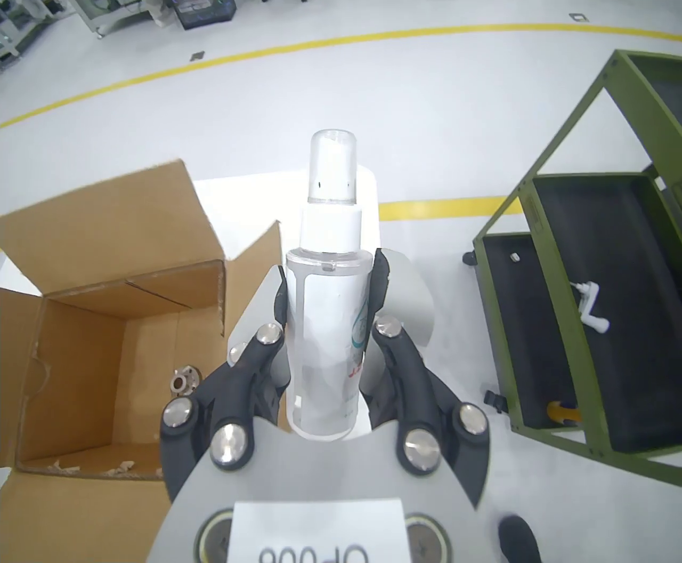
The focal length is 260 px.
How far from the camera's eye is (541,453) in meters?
0.790

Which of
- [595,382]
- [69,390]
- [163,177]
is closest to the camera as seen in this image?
[163,177]

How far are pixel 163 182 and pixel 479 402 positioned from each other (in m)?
1.073

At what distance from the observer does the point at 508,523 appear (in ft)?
2.351

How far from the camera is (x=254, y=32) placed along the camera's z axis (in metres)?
1.929

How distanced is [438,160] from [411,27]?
50.38 inches

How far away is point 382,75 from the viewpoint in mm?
1567

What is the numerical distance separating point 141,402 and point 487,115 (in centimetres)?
187.1

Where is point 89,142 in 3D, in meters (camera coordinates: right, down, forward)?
(-1.723, -0.947, 1.709)

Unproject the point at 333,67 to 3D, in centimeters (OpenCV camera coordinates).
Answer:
(1.6, -139.1, 165.3)

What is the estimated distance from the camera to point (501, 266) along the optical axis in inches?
35.86

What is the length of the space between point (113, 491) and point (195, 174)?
156.9 centimetres

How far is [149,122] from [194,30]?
1172mm

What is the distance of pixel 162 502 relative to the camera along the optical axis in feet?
0.744

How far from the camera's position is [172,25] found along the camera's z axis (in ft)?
7.087

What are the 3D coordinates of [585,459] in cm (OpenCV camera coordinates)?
(86.0, 62.4, 76.4)

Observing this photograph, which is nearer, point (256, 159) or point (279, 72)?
point (256, 159)

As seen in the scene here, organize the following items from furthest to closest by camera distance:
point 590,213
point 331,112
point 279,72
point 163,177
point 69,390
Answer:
1. point 279,72
2. point 331,112
3. point 590,213
4. point 69,390
5. point 163,177

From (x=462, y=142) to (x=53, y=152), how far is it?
278.8 centimetres

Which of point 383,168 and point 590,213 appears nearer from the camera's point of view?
point 590,213

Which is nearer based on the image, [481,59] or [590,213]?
[590,213]

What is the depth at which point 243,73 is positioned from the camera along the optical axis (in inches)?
68.95

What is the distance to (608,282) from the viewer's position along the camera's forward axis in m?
0.562
